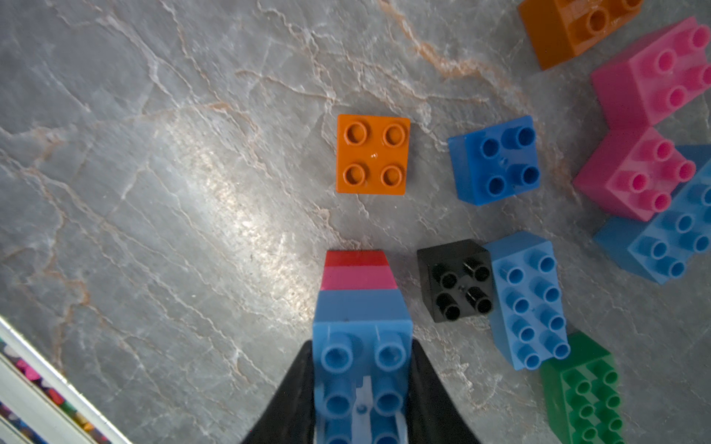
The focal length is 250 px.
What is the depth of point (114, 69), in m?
0.113
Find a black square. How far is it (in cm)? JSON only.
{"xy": [456, 280], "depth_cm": 11.9}
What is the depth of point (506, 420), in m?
0.168
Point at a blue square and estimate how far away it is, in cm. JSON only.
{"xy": [496, 162], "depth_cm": 11.4}
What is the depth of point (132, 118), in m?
0.117
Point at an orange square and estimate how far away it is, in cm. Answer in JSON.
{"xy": [372, 154], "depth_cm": 10.8}
